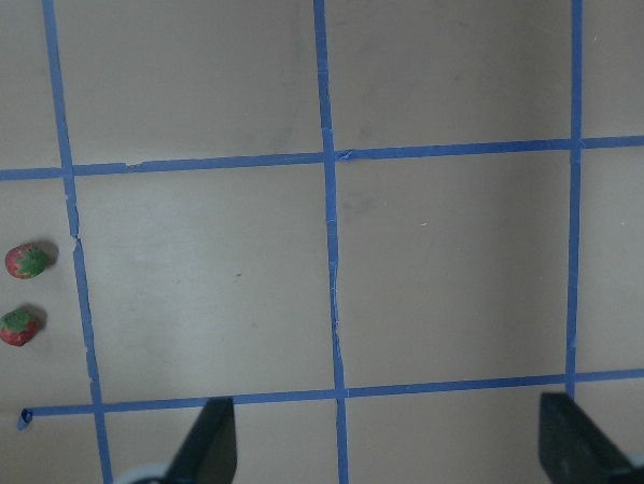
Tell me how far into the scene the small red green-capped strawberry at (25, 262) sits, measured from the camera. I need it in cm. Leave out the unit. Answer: 45.0
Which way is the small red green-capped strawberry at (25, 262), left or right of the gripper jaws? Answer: left
